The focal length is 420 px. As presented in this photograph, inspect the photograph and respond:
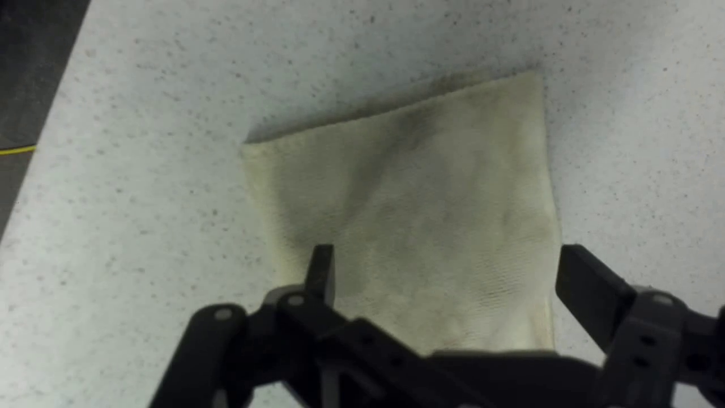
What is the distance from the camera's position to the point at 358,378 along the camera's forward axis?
0.280ft

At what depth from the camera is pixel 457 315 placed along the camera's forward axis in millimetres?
246

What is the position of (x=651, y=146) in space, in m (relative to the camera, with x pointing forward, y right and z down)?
(0.268, 0.185, -0.037)

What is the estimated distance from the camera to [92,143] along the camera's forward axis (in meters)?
0.165

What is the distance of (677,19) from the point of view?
24.7 centimetres

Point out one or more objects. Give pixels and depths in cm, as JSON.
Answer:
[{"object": "white speckled worktop", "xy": [141, 226], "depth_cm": 17.9}, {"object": "beige rectangular cloth towel", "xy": [424, 198], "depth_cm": 22.2}]

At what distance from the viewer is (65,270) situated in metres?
0.174

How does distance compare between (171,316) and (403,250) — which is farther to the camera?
(403,250)

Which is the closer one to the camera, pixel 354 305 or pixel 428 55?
pixel 428 55

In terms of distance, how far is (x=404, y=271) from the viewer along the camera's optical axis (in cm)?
22.9

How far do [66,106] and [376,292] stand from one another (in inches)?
6.36

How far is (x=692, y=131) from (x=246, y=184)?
28.9 centimetres

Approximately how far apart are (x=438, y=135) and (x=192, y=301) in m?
0.146

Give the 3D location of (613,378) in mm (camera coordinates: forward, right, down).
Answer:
(78, 47, 33)

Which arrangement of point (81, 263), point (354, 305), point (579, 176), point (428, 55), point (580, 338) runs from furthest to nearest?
point (580, 338) → point (579, 176) → point (354, 305) → point (428, 55) → point (81, 263)

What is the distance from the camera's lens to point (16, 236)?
0.165 m

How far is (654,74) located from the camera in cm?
25.3

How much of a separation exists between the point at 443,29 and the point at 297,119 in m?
0.084
